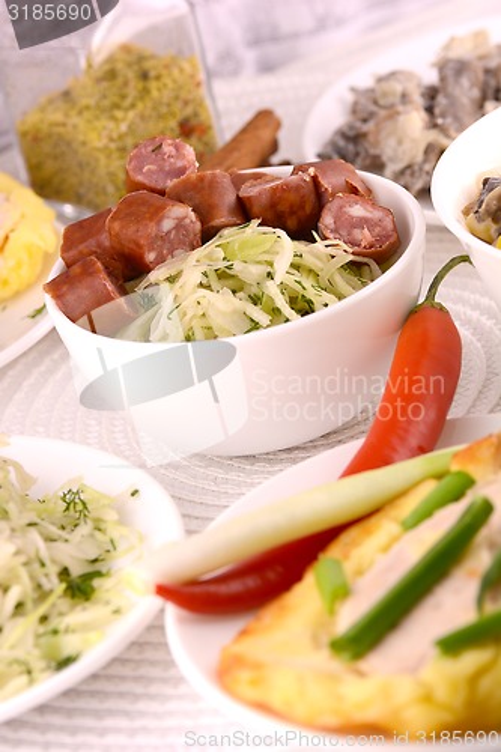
I'm curious how wide the grilled sausage at (151, 230) is.
It measures about 2.8 cm.
20 cm: is the ceramic dish at (258, 363) wider than that?
No.
What's the minimum gripper opening that fits around the green onion at (292, 519)?
1.3 cm wide.
